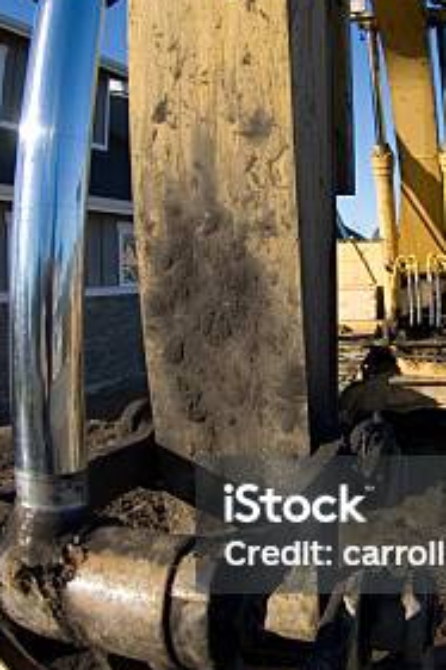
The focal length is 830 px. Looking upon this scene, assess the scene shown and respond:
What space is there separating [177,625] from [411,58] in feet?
19.9

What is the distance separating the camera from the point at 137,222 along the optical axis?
2.24 m

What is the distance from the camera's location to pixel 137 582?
4.42 feet

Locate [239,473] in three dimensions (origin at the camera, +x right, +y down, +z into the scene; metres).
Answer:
(0.05, 0.36, 2.21)

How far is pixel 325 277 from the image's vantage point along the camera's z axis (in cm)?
241

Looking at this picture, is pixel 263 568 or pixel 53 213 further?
pixel 263 568

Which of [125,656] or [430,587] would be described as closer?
[125,656]

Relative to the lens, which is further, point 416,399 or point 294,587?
point 416,399

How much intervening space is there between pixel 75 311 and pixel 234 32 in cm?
106

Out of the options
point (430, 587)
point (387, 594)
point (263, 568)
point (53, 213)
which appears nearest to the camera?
point (53, 213)

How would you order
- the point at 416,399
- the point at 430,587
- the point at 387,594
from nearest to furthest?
the point at 387,594
the point at 430,587
the point at 416,399

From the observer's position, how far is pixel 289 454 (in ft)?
7.11

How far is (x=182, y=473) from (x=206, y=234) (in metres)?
0.64

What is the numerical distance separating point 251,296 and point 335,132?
2.44 feet

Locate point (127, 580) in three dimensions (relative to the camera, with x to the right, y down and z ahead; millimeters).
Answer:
(-145, 382, 1352)

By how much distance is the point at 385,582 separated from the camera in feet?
8.17

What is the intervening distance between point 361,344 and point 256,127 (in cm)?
510

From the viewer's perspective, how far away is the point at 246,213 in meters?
2.10

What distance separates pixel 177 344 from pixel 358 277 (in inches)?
207

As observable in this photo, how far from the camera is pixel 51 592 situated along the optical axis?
1.42m

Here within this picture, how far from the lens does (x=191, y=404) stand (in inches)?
87.6

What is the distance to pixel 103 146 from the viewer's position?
1498 centimetres

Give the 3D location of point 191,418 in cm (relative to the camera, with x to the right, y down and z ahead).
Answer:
(-8, 22, 223)
